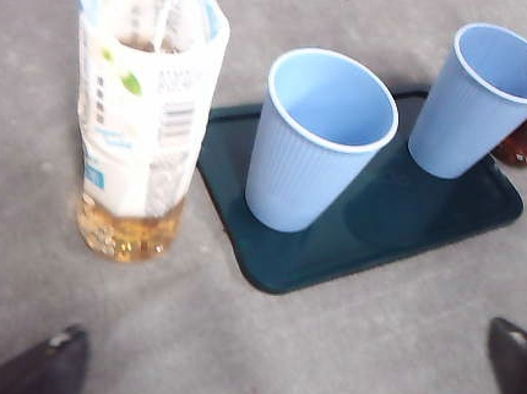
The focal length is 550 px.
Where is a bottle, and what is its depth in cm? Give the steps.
Pixel: (153, 28)
Edge pixels: (80, 83), (214, 86)
Size in pixels = sqrt((214 - 80)^2 + (86 - 83)^2) = 134 px
Actual size: about 5.9 cm
Distance from the camera = focal length * actual size / size in pixels = 550 * 5.9 / 134 = 24.2 cm
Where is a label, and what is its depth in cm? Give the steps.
Pixel: (142, 108)
Edge pixels: (79, 98), (210, 101)
Size in pixels = sqrt((210 - 79)^2 + (101 - 98)^2) = 131 px
Actual size: about 6.1 cm
Distance from the camera = focal length * actual size / size in pixels = 550 * 6.1 / 131 = 25.6 cm
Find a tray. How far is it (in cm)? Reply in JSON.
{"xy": [398, 212], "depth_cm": 44.9}
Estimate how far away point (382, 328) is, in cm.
38.6
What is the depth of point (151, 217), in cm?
31.9
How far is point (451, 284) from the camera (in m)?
0.426
